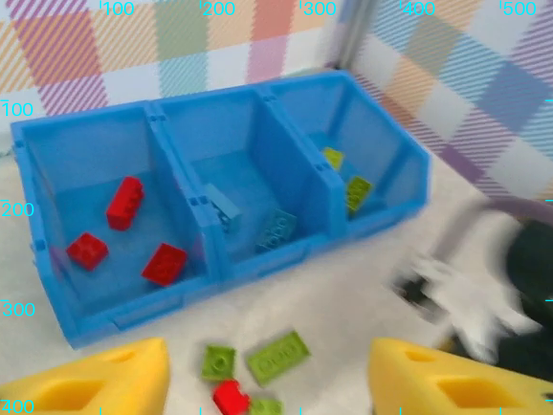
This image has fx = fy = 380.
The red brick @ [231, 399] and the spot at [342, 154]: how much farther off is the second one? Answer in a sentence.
Measured from the camera, the spot at [342, 154] sits behind the red brick @ [231, 399] by 0.262 m.
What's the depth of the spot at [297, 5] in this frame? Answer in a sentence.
Looking through the camera, the spot at [297, 5] is about 0.678 m away.
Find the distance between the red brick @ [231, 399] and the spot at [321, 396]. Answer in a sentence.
The direct distance between the red brick @ [231, 399] and the spot at [321, 396] works out to 0.101 m.
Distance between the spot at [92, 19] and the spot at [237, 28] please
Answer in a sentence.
The straight-line distance between the spot at [92, 19] and the spot at [237, 28] is 0.237 m.
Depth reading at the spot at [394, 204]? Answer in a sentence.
The spot at [394, 204] has a depth from the camera of 0.557 m.
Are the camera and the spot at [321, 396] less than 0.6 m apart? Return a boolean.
True
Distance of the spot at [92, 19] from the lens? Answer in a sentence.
The distance between the lens and the spot at [92, 19] is 0.479 m.
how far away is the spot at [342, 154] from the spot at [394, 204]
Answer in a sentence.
The vector from the spot at [394, 204] to the spot at [342, 154] has a length of 0.115 m.
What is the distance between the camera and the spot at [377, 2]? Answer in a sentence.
From the viewpoint of this photo, the spot at [377, 2] is 0.746 m away.
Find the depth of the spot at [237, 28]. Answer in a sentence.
The photo places the spot at [237, 28] at a depth of 0.630 m.
